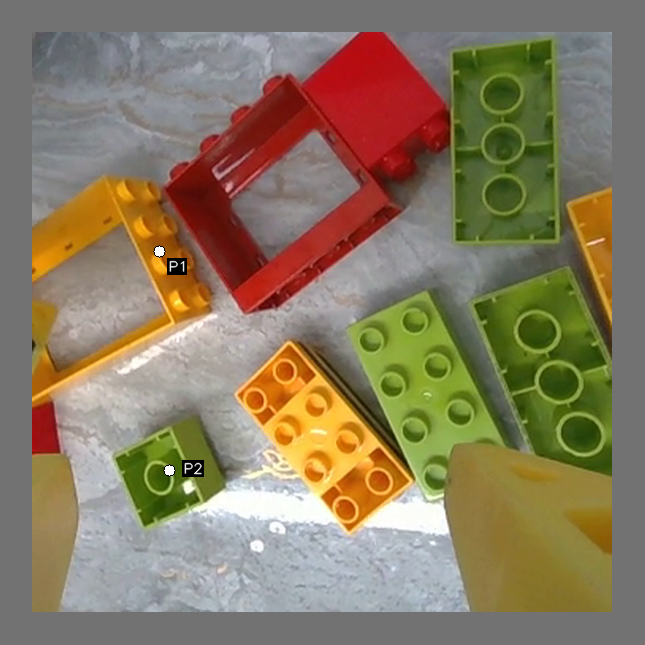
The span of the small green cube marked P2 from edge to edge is 4 cm.
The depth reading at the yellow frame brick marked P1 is 24 cm.
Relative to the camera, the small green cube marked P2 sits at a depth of 24 cm.
